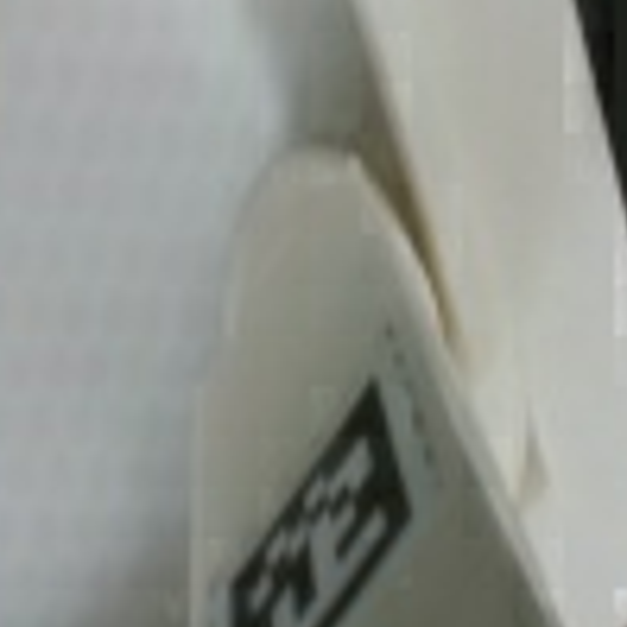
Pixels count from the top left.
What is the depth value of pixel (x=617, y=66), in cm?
The depth is 18.0 cm.
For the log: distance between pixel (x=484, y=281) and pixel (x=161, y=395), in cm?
5.9 cm or so.
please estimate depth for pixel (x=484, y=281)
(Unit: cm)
15.3 cm from the camera.
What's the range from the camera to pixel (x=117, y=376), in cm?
I'd estimate 17.5 cm.
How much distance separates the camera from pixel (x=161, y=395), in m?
The depth is 0.177 m.
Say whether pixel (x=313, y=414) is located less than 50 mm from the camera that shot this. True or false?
false
